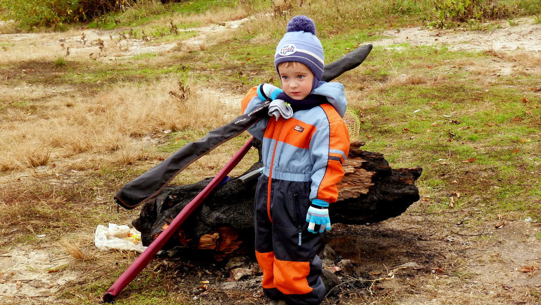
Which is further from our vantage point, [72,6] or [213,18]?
[72,6]

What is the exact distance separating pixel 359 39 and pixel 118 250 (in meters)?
9.16

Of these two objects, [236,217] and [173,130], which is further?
[173,130]

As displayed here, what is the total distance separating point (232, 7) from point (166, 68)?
7441 mm

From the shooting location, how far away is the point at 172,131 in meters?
7.08

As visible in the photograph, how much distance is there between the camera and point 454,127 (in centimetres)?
629

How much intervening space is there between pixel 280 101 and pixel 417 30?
32.1 feet

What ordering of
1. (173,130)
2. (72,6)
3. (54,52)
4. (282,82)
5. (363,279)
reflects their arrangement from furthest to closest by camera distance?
(72,6) → (54,52) → (173,130) → (363,279) → (282,82)

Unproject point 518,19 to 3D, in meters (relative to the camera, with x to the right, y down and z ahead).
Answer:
(5.73, -3.08, 10.69)

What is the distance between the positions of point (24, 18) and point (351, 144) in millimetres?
19808

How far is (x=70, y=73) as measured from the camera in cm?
1091

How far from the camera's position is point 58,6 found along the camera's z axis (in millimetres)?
19406

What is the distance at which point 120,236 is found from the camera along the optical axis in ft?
13.4

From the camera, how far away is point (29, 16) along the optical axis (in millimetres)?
19281

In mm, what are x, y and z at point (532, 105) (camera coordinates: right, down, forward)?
(3750, -669, 6629)

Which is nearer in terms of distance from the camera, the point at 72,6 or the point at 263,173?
the point at 263,173

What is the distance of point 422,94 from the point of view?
774 cm

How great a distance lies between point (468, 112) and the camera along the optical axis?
669 centimetres

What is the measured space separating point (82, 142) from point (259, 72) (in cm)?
471

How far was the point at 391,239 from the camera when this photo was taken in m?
3.95

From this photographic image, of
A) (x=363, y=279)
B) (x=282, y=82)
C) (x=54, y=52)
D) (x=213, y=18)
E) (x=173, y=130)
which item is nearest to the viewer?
(x=282, y=82)

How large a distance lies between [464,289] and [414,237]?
2.84 feet

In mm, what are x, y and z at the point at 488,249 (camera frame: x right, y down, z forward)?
(1692, 754, 3592)
